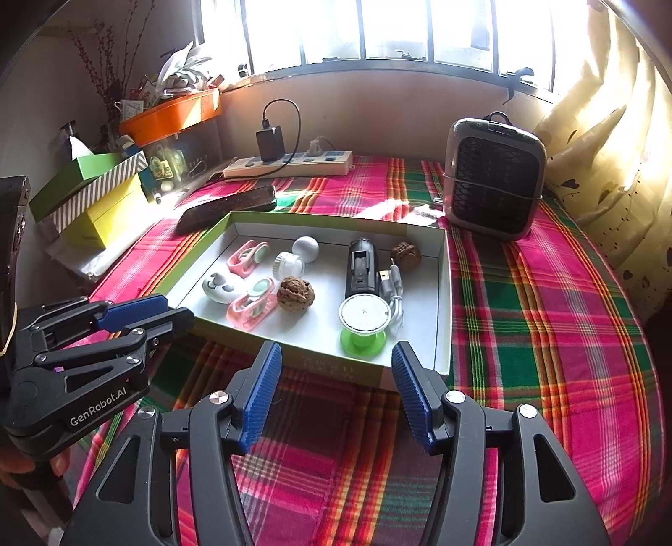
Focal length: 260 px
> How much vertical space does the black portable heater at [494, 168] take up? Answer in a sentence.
It stands 13.1 centimetres high.
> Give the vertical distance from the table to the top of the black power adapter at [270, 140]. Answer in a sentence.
Its top is 9.3 centimetres up.
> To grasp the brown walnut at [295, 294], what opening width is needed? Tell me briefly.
2.8 centimetres
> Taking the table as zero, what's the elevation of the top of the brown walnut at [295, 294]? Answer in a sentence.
It reaches 2.9 centimetres.
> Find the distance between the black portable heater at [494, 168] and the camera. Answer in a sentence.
It's roughly 21.2 centimetres from the lens.
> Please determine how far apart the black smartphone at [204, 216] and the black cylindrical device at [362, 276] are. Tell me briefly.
roughly 26.8 centimetres
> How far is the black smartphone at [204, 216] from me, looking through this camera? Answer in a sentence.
I'd say 34.0 centimetres.
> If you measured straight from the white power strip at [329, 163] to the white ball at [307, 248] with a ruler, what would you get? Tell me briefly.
24.3 centimetres or so.
